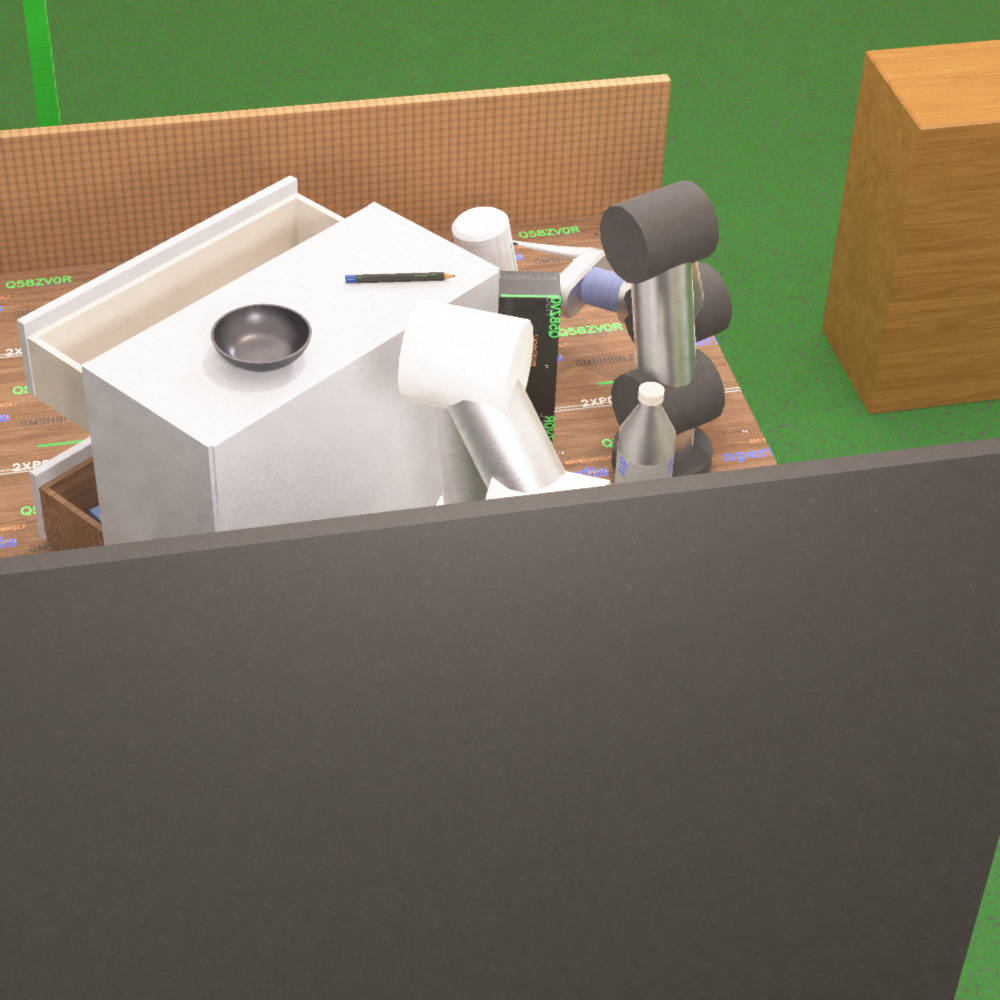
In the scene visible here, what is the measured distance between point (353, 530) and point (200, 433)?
0.499 meters

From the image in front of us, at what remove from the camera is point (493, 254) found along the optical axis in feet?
9.302

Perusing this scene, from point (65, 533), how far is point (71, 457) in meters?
0.092

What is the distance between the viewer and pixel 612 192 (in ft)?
10.222

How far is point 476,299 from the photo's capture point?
2.379 metres

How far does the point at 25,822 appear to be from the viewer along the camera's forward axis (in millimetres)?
1835

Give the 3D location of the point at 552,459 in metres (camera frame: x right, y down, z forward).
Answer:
(0.052, -0.040, 2.072)

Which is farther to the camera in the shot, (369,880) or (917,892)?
(917,892)

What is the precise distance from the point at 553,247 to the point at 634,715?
3.591 feet

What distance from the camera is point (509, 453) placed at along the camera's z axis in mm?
2053

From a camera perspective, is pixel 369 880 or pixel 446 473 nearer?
pixel 369 880

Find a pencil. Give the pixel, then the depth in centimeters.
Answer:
(397, 277), 236.0 centimeters

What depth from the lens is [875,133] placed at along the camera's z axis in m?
3.760

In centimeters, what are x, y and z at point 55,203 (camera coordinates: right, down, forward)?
(-62.4, -41.6, 292.6)

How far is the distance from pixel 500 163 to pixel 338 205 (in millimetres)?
244

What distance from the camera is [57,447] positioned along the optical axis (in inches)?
105.85

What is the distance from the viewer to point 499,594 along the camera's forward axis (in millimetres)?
1778

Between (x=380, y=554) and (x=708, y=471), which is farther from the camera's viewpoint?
(x=708, y=471)
